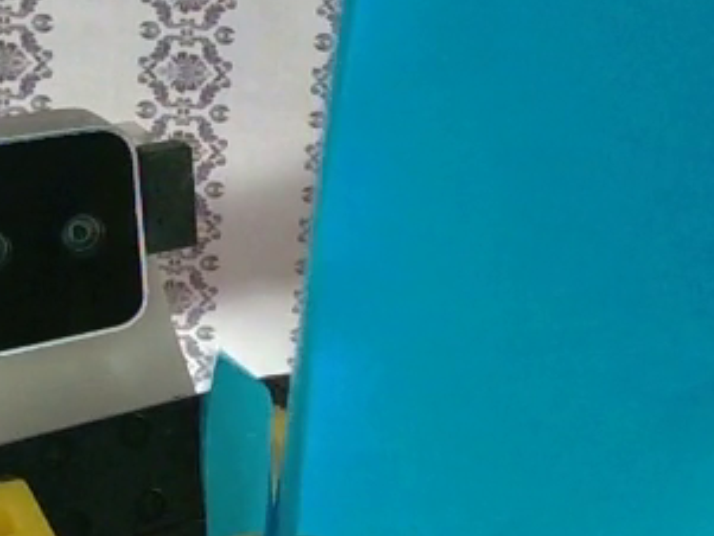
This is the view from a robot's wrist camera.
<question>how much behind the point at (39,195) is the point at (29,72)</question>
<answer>0.487m.</answer>
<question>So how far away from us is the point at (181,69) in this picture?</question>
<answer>Approximately 0.691m.</answer>
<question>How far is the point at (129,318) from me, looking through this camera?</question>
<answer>Around 0.191m.</answer>
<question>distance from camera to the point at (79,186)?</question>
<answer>Close to 0.183m.</answer>
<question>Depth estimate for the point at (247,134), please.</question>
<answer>About 0.715m.</answer>
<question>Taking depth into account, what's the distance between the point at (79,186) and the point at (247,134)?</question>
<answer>That's roughly 0.539m.</answer>
